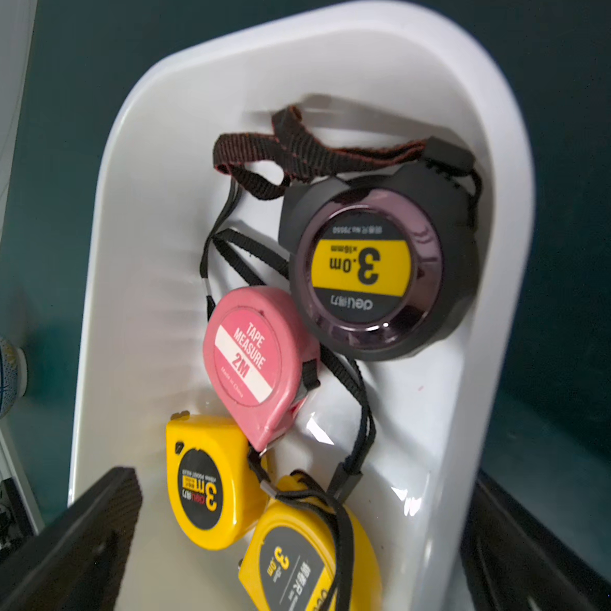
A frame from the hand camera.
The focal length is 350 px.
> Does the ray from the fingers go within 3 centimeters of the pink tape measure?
Yes.
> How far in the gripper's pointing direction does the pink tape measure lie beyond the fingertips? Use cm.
About 6.2 centimeters, forward only.
